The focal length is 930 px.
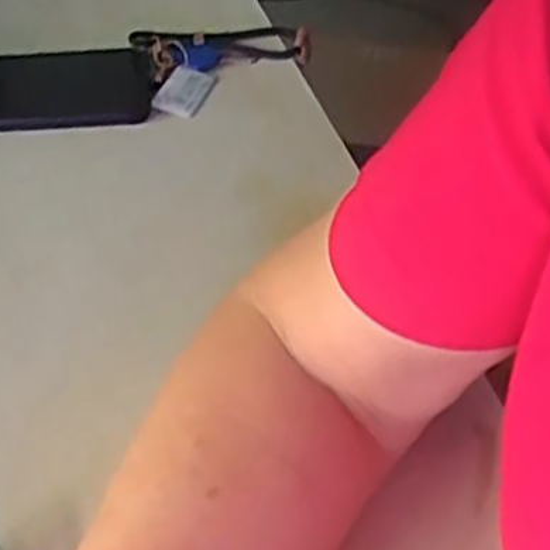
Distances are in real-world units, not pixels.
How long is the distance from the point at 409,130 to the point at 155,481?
0.544 ft

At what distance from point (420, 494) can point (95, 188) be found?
272 millimetres

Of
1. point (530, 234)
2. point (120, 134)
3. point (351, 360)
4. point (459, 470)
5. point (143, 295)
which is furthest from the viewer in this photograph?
point (120, 134)

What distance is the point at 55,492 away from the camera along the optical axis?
0.433 metres

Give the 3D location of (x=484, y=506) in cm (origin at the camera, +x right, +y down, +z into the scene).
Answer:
(9.3, 10.4, 44.4)

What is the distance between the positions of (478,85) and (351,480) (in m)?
0.180

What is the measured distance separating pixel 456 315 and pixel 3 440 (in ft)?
0.751

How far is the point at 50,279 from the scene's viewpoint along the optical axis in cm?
52.7

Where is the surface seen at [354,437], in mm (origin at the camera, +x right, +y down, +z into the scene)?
(33, 69, 412)

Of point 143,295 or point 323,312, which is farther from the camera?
point 143,295

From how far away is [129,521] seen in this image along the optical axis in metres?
0.355

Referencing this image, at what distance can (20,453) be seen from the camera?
0.446 metres

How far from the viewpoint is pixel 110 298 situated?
523 millimetres

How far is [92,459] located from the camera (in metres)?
0.448

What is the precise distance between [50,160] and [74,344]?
150 mm

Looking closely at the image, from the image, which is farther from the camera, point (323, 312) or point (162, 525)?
point (323, 312)

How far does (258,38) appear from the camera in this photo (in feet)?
2.283

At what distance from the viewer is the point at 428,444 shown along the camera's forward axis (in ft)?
1.455

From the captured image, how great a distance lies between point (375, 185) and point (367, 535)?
15.2 centimetres

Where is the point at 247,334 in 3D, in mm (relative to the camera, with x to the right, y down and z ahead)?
(-12, 25, 398)

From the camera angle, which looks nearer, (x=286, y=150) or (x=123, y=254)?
(x=123, y=254)

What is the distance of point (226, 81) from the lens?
0.665m

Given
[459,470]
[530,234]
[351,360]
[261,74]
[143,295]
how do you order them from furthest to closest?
[261,74] → [143,295] → [459,470] → [351,360] → [530,234]
